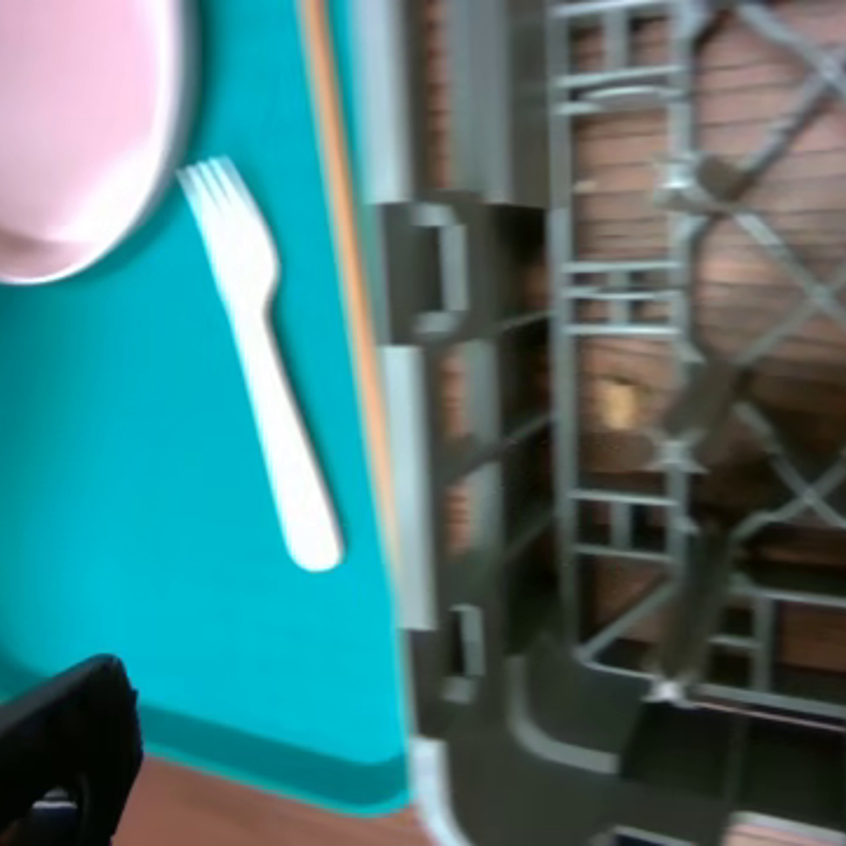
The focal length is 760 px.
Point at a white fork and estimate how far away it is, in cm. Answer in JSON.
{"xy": [238, 243], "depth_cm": 28.3}
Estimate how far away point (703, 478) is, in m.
0.241
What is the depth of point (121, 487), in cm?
34.7
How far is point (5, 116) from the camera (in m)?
0.317
